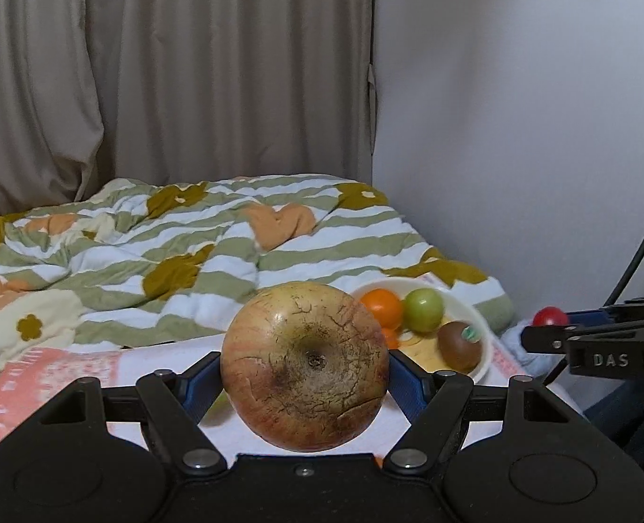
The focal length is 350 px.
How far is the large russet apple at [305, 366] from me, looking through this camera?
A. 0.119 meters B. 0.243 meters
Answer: A
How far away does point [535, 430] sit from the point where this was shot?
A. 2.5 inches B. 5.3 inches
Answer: A
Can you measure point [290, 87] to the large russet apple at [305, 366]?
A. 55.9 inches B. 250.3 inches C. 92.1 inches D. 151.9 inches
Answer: A
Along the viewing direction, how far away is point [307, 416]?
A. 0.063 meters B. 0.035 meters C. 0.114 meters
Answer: C
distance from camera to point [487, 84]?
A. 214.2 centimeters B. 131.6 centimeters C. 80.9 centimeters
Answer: C
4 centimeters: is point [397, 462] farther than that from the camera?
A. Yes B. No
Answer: A
